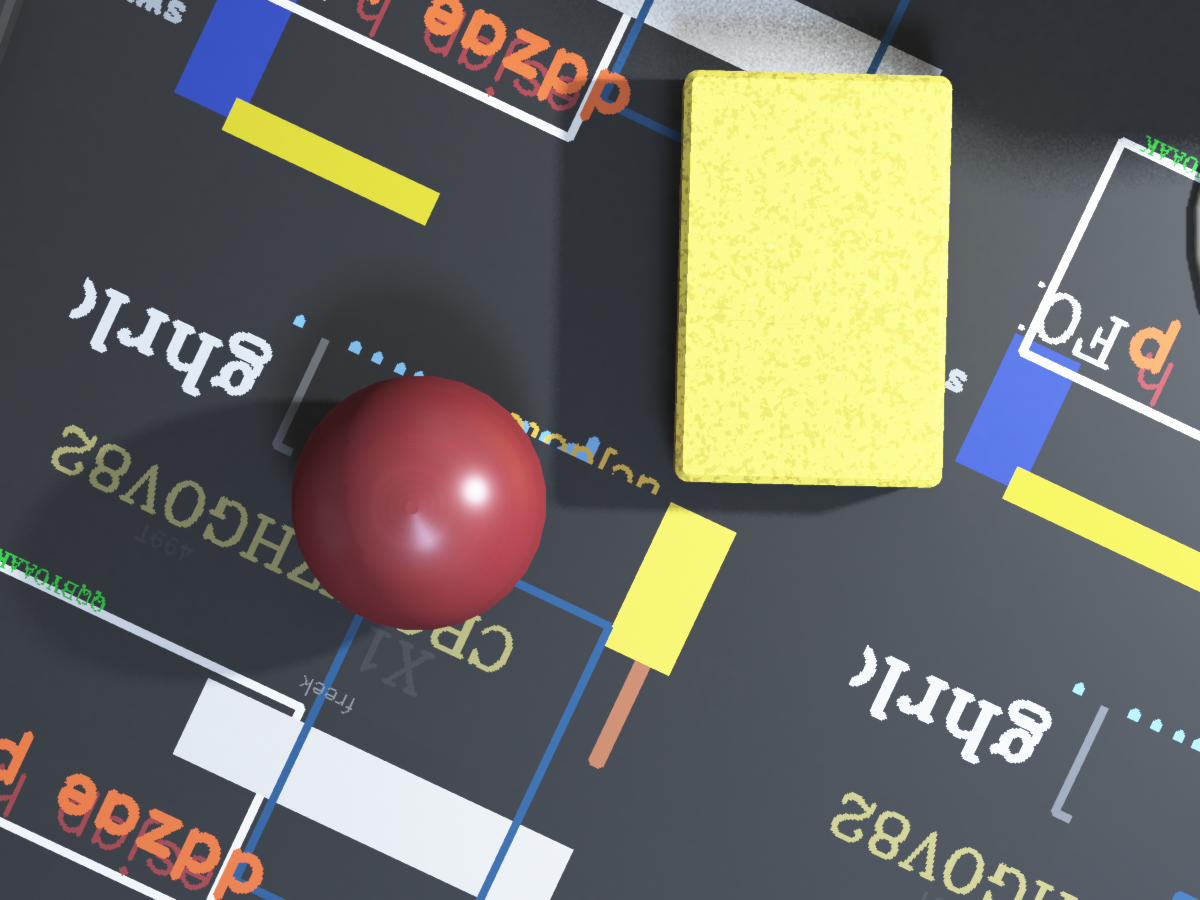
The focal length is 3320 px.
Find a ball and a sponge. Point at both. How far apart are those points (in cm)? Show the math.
Ball: pixel (418, 502), depth ≈ 83.4 cm
Sponge: pixel (812, 278), depth ≈ 87.0 cm
Offset across the image ≈ 11.7 cm
Depth offset = 87.0 - 83.4 = 3.6 cm
Straight-line distance = √(offset across the image² + depth offset²) = √(11.7² + 3.6²) = 12.2 cm
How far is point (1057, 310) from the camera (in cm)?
90.0
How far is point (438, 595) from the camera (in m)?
0.845
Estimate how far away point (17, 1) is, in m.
0.889
